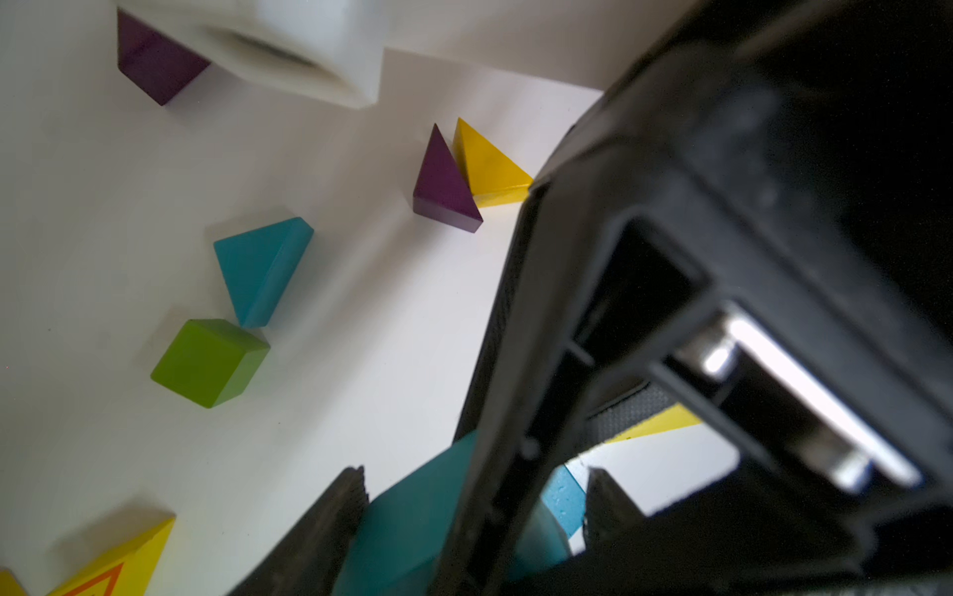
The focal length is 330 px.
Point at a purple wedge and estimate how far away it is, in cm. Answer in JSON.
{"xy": [443, 180], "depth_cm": 18.8}
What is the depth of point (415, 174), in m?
0.211
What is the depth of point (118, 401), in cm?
17.5
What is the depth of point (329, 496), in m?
0.081
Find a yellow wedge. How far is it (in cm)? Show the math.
Pixel: (489, 165)
Edge pixels: (469, 185), (499, 150)
Apparent span = √((499 − 469)² + (185 − 150)²) = 46 px
Physical span ≈ 2.7 cm
Depth = focal length × physical span / apparent span = 330 × 2.7 / 46 = 19.4 cm
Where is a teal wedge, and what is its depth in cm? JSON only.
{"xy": [260, 268], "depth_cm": 16.5}
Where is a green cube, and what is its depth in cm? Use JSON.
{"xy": [209, 361], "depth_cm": 15.8}
